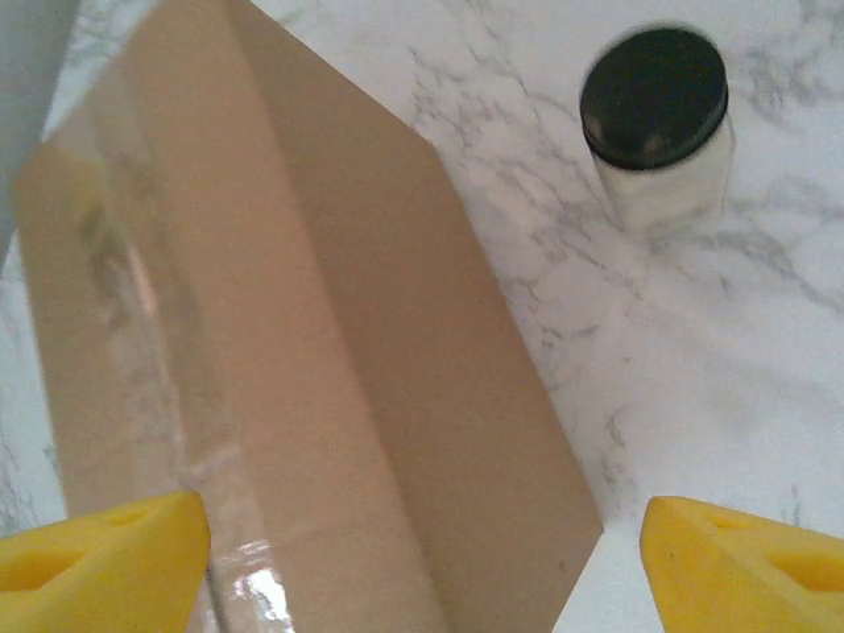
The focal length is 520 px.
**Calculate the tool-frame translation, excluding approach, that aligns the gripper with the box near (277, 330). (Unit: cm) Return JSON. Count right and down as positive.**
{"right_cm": -4.0, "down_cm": -1.1}

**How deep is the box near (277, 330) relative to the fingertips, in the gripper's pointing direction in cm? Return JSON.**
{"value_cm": 5.6}

